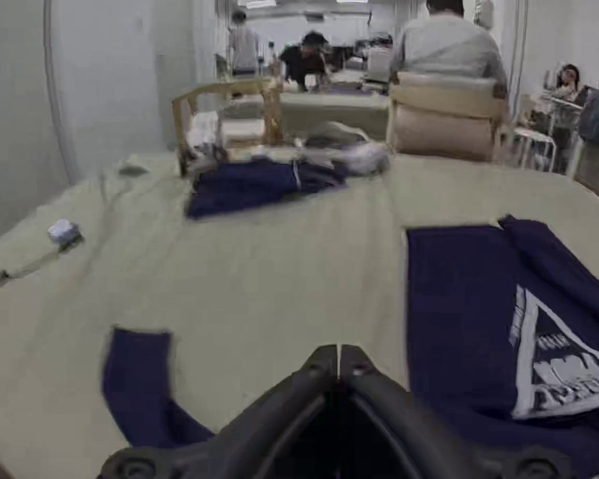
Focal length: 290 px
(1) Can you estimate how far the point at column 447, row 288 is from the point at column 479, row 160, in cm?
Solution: approximately 104.8cm
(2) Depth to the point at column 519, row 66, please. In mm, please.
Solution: approximately 2431mm
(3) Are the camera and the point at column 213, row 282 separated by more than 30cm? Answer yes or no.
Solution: yes
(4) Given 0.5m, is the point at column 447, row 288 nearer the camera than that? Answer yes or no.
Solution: yes
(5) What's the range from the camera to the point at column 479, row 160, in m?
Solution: approximately 1.149m
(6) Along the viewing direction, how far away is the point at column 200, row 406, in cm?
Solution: approximately 28.4cm
